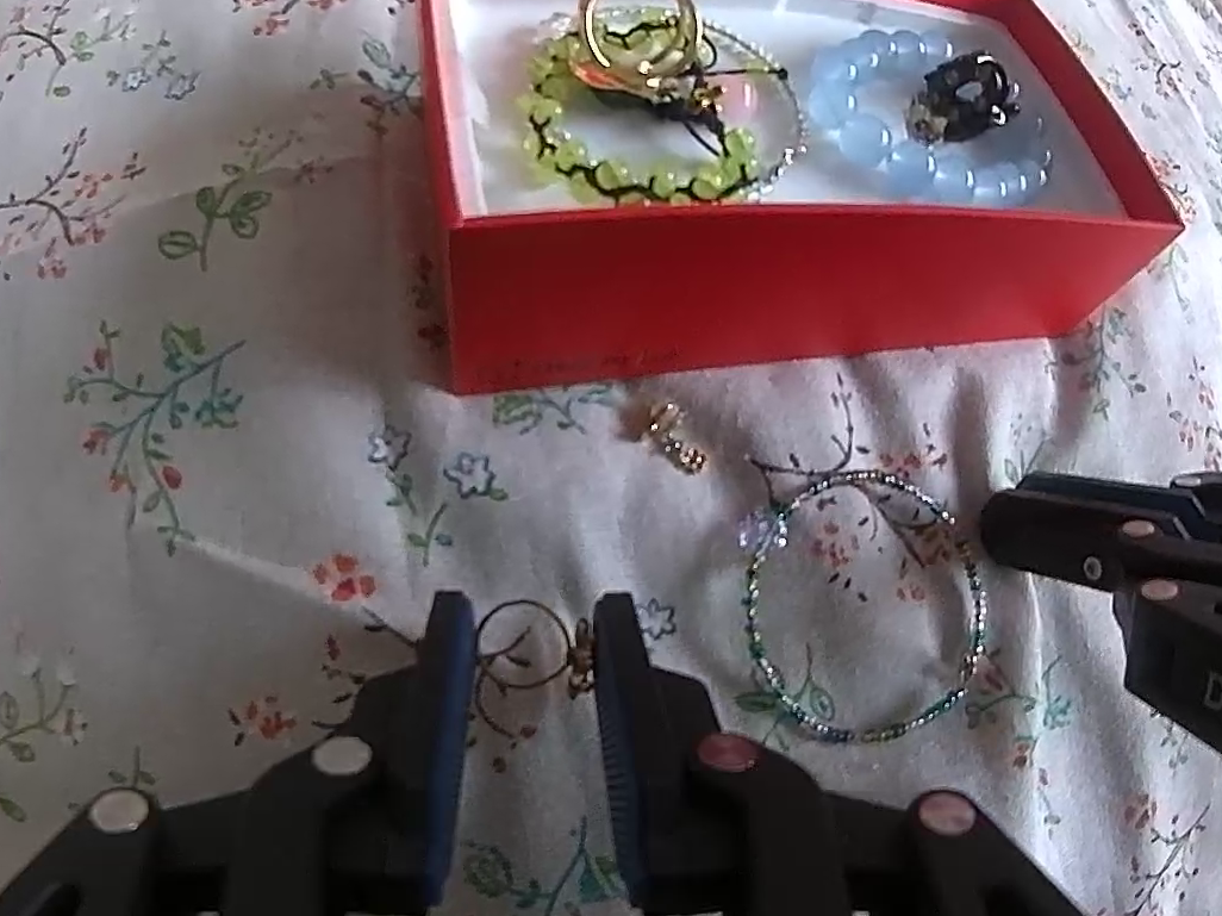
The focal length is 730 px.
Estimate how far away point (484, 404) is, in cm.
15.2
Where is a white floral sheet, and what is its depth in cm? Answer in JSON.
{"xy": [45, 455], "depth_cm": 14.1}
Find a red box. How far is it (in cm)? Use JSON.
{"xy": [568, 294], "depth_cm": 12.4}
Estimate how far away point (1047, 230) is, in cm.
12.0
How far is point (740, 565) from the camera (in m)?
0.147
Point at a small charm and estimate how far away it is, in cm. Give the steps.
Pixel: (661, 423)
Edges: (649, 409), (705, 464)
Apparent size = √((705 - 649)² + (464 - 409)²) = 78 px
Actual size ≈ 1.7 cm
Depth = focal length · actual size / apparent size = 730 · 1.7 / 78 = 15.9 cm
